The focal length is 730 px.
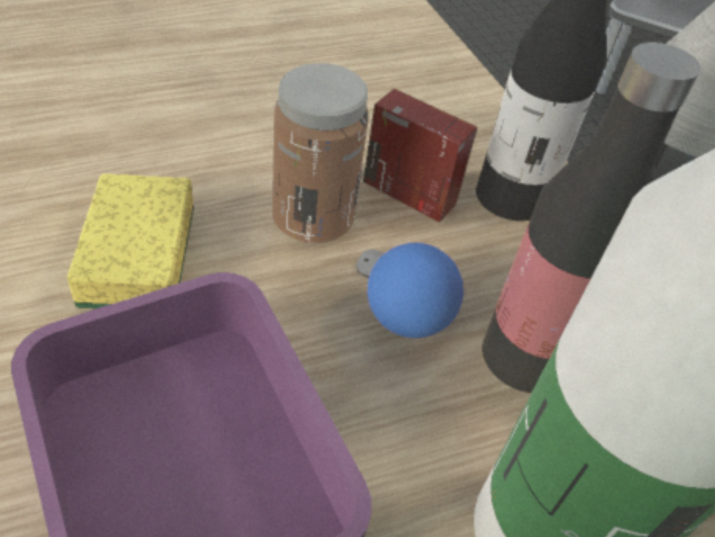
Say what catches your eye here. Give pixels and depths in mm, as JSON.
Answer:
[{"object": "sponge", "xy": [132, 238], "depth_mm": 494}, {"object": "bottle", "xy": [554, 71], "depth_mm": 490}, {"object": "jar", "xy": [318, 151], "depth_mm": 479}, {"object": "box", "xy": [418, 154], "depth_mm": 550}]

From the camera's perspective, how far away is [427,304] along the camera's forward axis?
1.510ft

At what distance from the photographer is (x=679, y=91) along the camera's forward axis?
328mm

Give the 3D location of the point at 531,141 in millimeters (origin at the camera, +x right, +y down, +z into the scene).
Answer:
(125, -92, 534)

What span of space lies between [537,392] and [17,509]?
11.31 inches

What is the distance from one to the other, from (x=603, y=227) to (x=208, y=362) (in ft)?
0.831

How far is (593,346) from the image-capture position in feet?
0.897

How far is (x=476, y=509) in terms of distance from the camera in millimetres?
423

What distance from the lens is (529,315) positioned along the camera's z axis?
436 millimetres

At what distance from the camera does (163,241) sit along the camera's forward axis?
1.625ft

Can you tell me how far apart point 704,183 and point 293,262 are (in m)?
0.345

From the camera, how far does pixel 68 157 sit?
589 millimetres

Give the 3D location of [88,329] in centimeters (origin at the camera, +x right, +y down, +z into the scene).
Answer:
(-16.0, 3.6, 42.3)

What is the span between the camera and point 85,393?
444 mm
